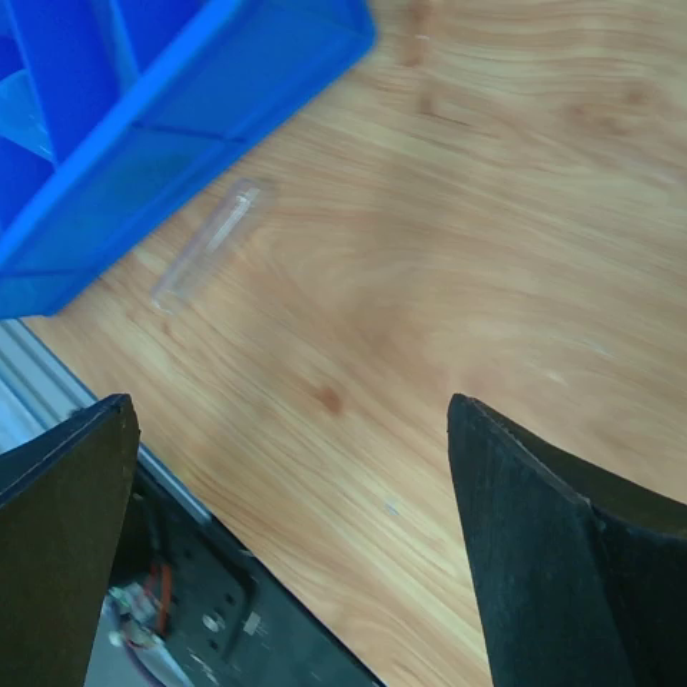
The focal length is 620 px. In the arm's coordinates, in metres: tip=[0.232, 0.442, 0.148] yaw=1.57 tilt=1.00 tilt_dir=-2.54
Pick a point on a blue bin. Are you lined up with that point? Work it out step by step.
Blue bin: pixel (169, 79)
Spot straight below the gripper: (494, 357)
Error right in the image ≈ -0.088 m
Error up in the image ≈ 0.106 m
Image right, in the arm's axes = (cos(yaw), sin(yaw)) = (cos(1.57), sin(1.57)) = (0.001, 1.000)
Image up, in the arm's axes = (-sin(yaw), cos(yaw)) = (-1.000, 0.001)
Move = error right × image right + error up × image up = -0.088 × (0.001, 1.000) + 0.106 × (-1.000, 0.001) = (-0.106, -0.088) m
New position = tip + move = (0.232, 0.442) + (-0.106, -0.088) = (0.126, 0.354) m
Length of the move = √((-0.106)² + (-0.088)²) = 0.138 m
Lined up (within 0.02 m)? 0.138 ≥ 0.02, so no
